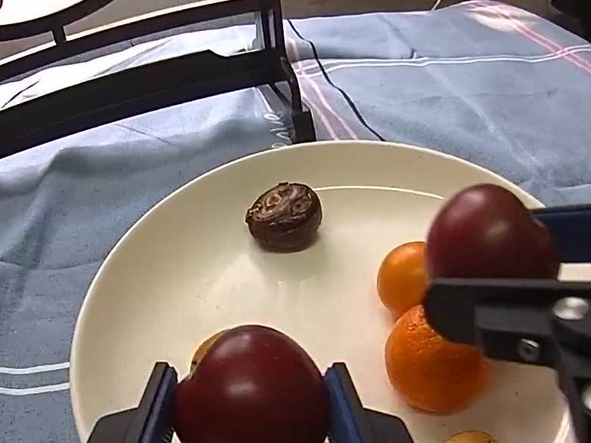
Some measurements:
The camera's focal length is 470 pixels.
- Compare the depth of the dark round fruit at (483, 233) and the white plate at (186, 274). Which is farther?
- The white plate
- How wide is the wrinkled dark fruit at (286, 216), so I know how far to open the claw? No need to be exact.
- 42mm
- How much distance lies between the white plate at (186, 274) and the dark round fruit at (483, 233), point to point? No need to be exact.
- 168mm
- I need to know which of the wrinkled dark fruit at (286, 216) and the small orange fruit at (433, 373) is farther from the camera.
- The wrinkled dark fruit
